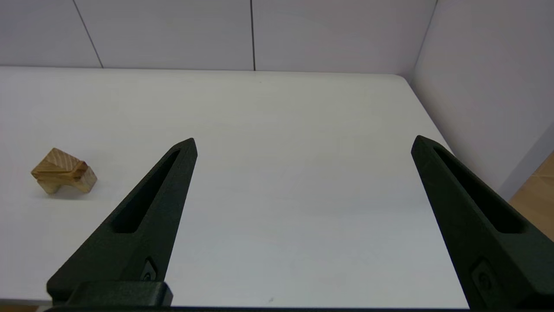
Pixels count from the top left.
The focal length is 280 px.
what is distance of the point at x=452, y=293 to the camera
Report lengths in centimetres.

I'd estimate 29.4cm.

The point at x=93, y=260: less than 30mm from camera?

No

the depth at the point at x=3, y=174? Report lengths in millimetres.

About 422mm from the camera.

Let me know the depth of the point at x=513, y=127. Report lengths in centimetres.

Close to 37.4cm.

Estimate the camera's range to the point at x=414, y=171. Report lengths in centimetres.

The camera is 43.3cm from the point at x=414, y=171.

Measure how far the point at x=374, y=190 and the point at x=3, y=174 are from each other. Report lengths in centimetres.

About 55.8cm apart.

